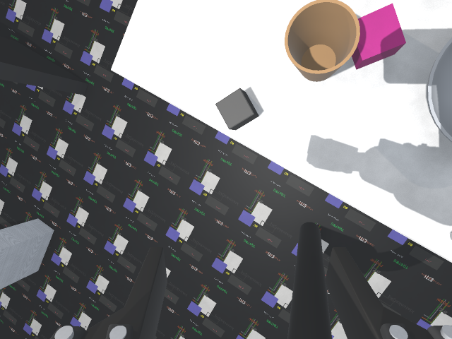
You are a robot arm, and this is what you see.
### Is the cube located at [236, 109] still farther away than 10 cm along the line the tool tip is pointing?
Yes.

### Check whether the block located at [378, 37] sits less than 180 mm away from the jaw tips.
No.

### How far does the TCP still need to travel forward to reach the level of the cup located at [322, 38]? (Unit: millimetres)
273 mm.

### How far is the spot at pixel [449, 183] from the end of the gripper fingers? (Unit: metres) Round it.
0.32 m.

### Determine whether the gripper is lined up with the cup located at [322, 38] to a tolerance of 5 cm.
No.

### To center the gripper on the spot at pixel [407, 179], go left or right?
Right.

